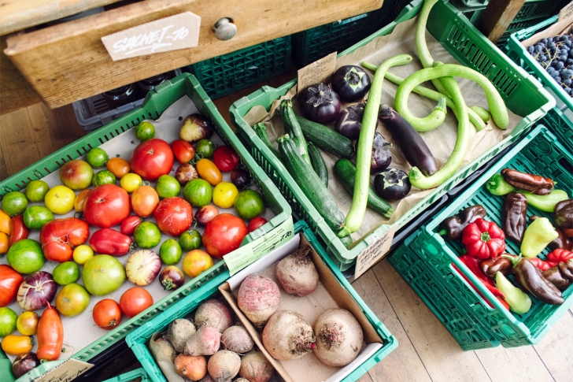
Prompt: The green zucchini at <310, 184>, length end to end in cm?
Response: 21.0

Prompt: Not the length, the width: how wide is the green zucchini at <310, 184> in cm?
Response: 4.2

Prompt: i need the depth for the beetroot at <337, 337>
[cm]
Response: 84.2

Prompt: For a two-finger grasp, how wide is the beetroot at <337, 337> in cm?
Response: 9.8

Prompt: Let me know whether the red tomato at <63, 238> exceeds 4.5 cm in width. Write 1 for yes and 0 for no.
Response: 1

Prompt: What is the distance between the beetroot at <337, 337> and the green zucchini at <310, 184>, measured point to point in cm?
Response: 28.6

